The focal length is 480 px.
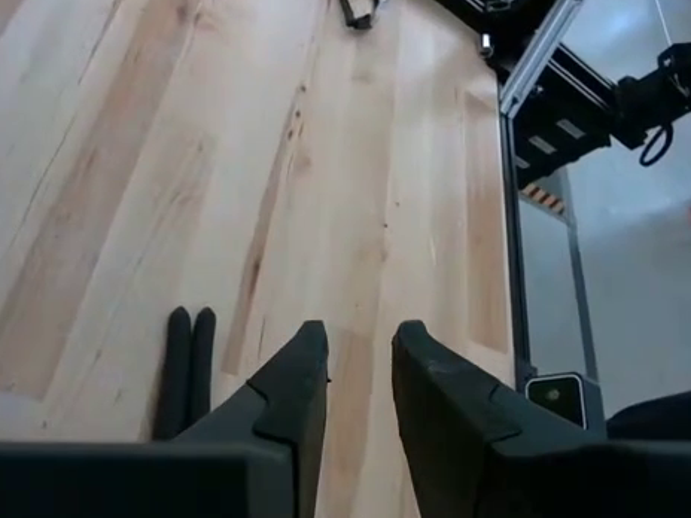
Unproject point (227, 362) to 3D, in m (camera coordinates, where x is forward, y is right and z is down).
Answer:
(0.261, -0.065, 0.057)

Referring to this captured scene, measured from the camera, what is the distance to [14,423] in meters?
0.197

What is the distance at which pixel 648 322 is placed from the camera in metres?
2.409

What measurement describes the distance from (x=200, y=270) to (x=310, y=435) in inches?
8.59

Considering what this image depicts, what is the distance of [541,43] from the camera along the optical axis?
0.529 m

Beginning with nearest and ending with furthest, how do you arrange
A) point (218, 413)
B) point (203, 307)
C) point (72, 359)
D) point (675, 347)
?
point (218, 413)
point (72, 359)
point (203, 307)
point (675, 347)

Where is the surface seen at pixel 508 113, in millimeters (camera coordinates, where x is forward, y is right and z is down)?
(538, 178, -159)

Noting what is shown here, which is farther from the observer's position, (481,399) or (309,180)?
(309,180)

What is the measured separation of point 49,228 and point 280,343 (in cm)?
13.7

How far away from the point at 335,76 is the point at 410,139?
3.28 inches

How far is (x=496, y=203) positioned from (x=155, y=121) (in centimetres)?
31.6

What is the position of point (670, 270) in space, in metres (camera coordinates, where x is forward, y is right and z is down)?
(2.779, 1.815, 0.063)

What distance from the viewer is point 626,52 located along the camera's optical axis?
11.493 ft

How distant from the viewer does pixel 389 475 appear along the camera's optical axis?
0.295 m

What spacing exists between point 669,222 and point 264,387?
354.0 cm

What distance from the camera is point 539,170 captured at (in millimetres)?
740

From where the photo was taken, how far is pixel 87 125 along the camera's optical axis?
0.260 meters

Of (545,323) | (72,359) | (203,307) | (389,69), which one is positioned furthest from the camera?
(545,323)

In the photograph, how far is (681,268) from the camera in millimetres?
2860

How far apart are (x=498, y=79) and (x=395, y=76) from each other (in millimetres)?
174

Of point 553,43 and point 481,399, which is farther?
point 553,43

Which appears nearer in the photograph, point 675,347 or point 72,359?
point 72,359

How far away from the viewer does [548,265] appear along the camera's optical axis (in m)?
2.064
